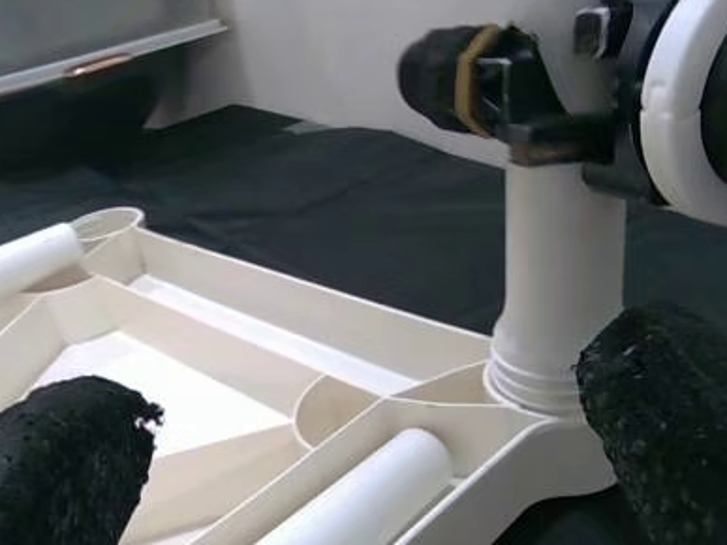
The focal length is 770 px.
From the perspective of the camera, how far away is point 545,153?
0.208 m

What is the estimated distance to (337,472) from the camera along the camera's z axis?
0.255 meters

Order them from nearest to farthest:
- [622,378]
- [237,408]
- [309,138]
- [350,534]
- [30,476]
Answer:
[30,476] → [622,378] → [350,534] → [237,408] → [309,138]

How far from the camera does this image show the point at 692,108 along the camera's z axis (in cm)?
17.9

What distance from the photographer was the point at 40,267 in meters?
0.430

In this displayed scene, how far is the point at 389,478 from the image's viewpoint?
0.799 feet

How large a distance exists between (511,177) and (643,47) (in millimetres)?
69

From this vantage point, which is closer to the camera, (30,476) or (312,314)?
(30,476)

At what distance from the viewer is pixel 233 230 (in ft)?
1.722

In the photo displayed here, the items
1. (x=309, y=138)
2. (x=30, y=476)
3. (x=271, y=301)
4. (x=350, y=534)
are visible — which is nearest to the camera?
(x=30, y=476)

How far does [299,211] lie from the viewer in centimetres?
54.2

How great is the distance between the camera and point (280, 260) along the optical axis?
47.0 cm

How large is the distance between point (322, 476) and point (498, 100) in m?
0.130

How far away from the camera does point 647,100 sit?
7.28 inches

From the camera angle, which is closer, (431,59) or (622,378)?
(622,378)

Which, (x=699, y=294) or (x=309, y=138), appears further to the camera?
(x=309, y=138)

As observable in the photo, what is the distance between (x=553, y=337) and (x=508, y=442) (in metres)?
0.036

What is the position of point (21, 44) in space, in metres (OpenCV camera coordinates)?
(-0.314, -0.208, 0.703)

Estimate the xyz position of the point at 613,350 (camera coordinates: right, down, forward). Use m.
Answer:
(0.030, 0.010, 0.096)

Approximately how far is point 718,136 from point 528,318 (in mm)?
89

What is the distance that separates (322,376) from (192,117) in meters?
0.608

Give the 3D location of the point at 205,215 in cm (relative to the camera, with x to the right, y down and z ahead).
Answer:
(-11.6, -4.1, 56.0)

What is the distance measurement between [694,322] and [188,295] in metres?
0.387
